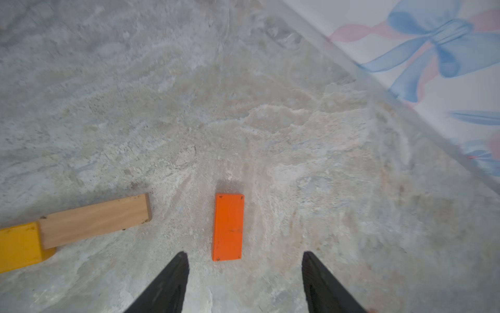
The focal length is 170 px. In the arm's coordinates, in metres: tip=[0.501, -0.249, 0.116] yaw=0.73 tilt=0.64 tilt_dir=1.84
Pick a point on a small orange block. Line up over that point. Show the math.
Small orange block: pixel (229, 226)
Where the gripper would land: (221, 222)
Offset right in the image ≈ 0.008 m
Offset up in the image ≈ -0.005 m
Image right, in the arm's axes = (cos(yaw), sin(yaw)) = (cos(0.73), sin(0.73)) = (0.745, 0.667)
Image up, in the arm's axes = (-sin(yaw), cos(yaw)) = (-0.667, 0.745)
Move = offset right * image right + offset up * image up = 0.008 * (0.745, 0.667) + (-0.005) * (-0.667, 0.745) = (0.009, 0.002) m
Goal = tip + move = (0.501, -0.249) + (0.009, 0.002) = (0.510, -0.247) m
Distance to move = sqrt(0.009^2 + 0.002^2) = 0.009 m
Already lined up (within 0.02 m)? 0.009 < 0.02, so yes
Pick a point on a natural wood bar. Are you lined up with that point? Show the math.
Natural wood bar: pixel (94, 221)
Where the gripper would land: (221, 222)
Offset right in the image ≈ -0.103 m
Offset up in the image ≈ 0.008 m
Image right, in the arm's axes = (cos(yaw), sin(yaw)) = (cos(0.73), sin(0.73)) = (0.745, 0.667)
Image up, in the arm's axes = (-sin(yaw), cos(yaw)) = (-0.667, 0.745)
Move = offset right * image right + offset up * image up = -0.103 * (0.745, 0.667) + 0.008 * (-0.667, 0.745) = (-0.082, -0.063) m
Goal = tip + move = (0.501, -0.249) + (-0.082, -0.063) = (0.419, -0.312) m
Distance to move = sqrt((-0.082)^2 + (-0.063)^2) = 0.103 m
Lined up (within 0.02 m)? 0.103 >= 0.02, so no
